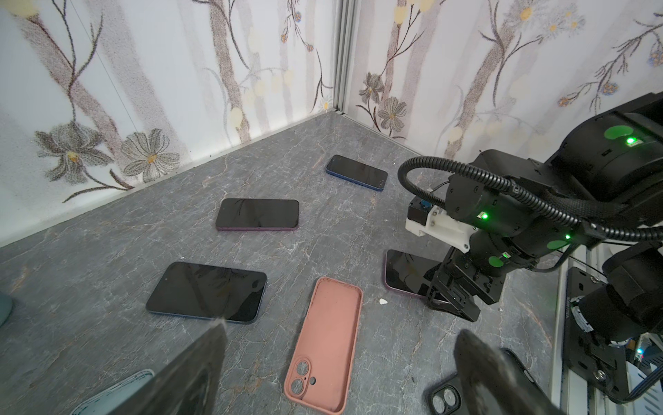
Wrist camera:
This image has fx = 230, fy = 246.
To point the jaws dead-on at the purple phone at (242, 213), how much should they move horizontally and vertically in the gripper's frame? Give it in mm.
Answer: 175 millimeters left, 120 millimeters down
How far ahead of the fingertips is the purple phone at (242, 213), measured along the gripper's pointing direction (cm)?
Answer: 32.1 centimeters
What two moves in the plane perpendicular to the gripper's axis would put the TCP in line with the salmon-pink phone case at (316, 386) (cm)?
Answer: 2.6 centimeters left, 21.8 centimeters down
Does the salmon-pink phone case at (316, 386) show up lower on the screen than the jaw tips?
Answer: yes
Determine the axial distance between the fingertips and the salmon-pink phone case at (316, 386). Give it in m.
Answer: 0.095 meters
